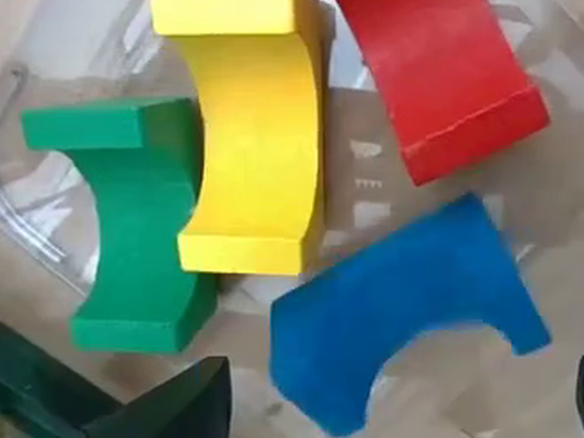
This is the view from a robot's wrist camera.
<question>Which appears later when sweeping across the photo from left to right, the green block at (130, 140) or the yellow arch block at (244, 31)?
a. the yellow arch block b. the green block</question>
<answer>a</answer>
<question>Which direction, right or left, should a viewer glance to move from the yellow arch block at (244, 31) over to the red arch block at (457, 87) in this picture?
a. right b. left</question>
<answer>a</answer>
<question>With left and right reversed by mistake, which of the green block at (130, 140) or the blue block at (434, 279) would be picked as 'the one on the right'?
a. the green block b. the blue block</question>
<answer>a</answer>
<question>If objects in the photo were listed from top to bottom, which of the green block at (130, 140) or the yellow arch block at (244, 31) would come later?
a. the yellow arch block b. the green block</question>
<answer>b</answer>
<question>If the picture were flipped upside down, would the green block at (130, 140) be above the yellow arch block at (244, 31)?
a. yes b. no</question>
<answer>a</answer>
